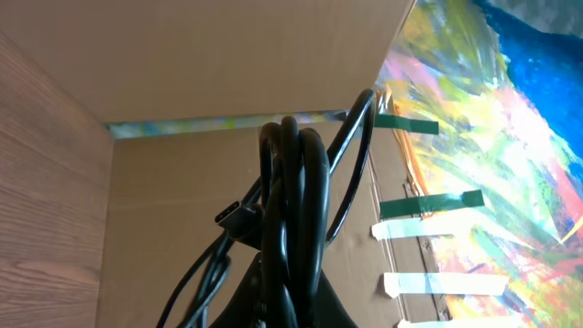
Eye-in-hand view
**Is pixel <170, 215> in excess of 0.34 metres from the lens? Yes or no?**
yes

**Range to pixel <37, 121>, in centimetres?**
Looks like 58.0 centimetres.

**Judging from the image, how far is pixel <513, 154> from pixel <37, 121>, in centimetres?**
Somewhere around 123.9 centimetres.

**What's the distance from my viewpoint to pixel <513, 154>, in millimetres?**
It's about 917 millimetres away.

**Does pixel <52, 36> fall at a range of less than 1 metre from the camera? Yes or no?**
yes

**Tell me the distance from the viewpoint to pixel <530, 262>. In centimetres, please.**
Around 79.5 centimetres.

